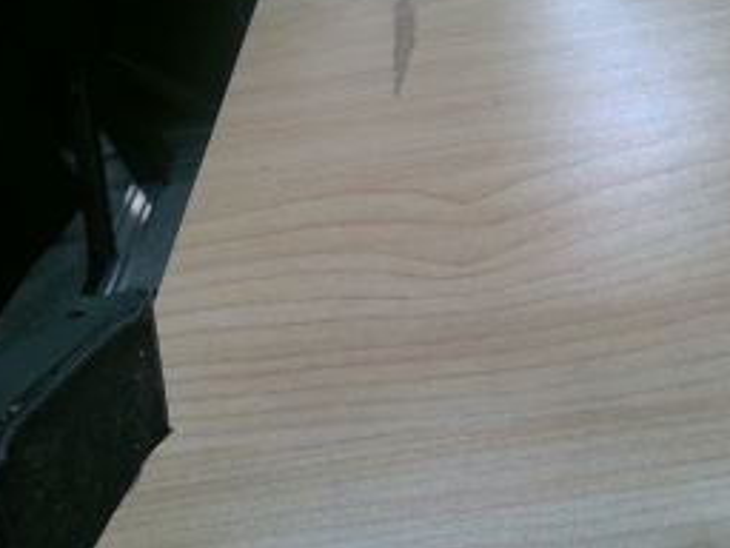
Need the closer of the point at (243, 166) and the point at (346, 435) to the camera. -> the point at (346, 435)
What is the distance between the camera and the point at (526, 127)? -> 8.8 inches
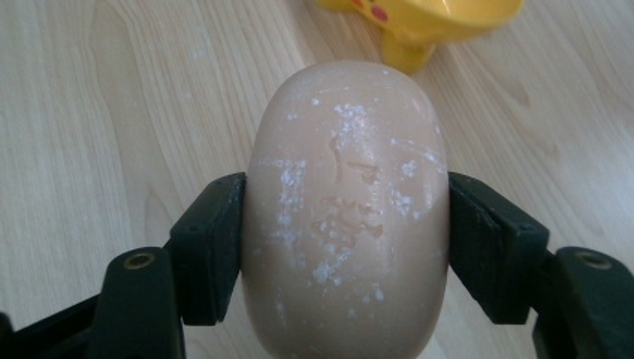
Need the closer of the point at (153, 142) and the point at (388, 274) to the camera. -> the point at (388, 274)
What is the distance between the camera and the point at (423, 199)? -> 2.8 inches
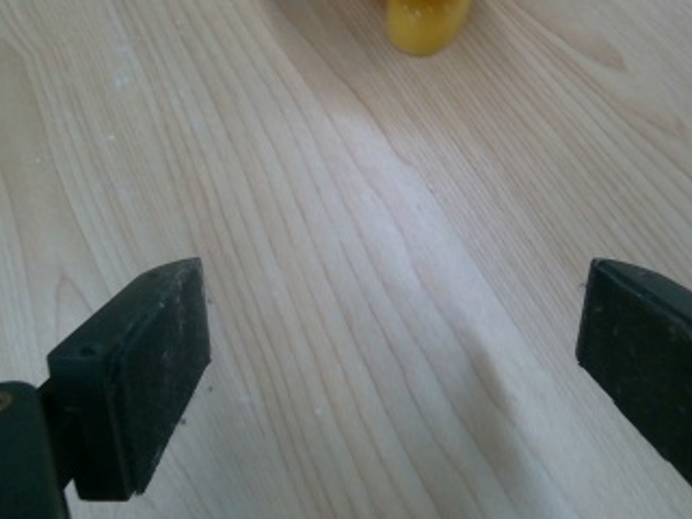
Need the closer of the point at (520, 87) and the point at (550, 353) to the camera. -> the point at (550, 353)
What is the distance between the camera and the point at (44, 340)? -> 6.3 inches
